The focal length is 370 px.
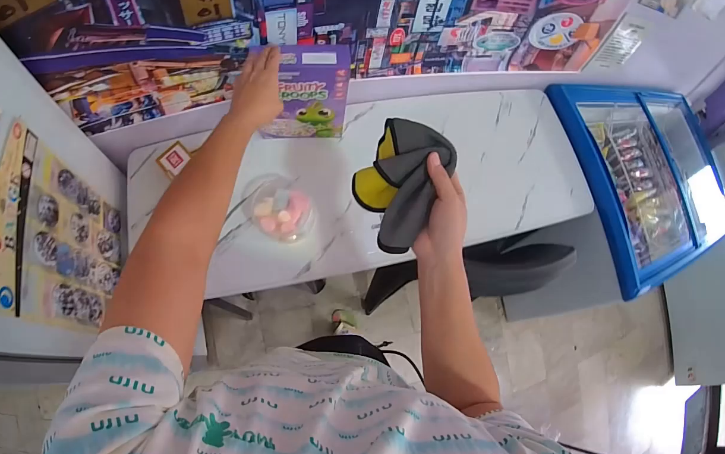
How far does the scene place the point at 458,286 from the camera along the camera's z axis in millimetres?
410

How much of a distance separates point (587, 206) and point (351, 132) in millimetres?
694

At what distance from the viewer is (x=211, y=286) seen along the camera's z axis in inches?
28.90

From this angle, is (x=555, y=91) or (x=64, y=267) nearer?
(x=64, y=267)

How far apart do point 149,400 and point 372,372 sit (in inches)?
10.41

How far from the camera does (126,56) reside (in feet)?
1.660

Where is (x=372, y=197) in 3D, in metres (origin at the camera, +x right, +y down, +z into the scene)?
(0.014, -0.039, 0.488)

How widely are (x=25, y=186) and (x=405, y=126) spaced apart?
22.75 inches

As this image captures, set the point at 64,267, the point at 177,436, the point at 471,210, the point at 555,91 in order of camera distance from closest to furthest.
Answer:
the point at 177,436
the point at 64,267
the point at 471,210
the point at 555,91

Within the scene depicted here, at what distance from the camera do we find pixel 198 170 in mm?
363

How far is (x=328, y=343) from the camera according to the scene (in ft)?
1.988

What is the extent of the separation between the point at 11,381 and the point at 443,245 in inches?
24.73

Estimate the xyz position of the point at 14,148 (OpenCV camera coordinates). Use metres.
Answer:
(-0.526, -0.126, 0.360)

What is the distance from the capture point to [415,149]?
17.13 inches

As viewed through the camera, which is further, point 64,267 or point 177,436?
point 64,267

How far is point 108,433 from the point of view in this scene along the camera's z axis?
14.3 cm

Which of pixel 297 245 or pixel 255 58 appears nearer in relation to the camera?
pixel 255 58

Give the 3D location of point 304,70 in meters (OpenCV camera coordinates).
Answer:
(-0.097, -0.282, 0.612)

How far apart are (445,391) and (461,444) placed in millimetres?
190

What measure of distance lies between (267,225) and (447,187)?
1.300ft

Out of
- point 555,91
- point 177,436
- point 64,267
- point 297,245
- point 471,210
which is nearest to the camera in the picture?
point 177,436

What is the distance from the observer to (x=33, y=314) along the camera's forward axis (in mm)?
367

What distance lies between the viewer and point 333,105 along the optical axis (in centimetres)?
71.4
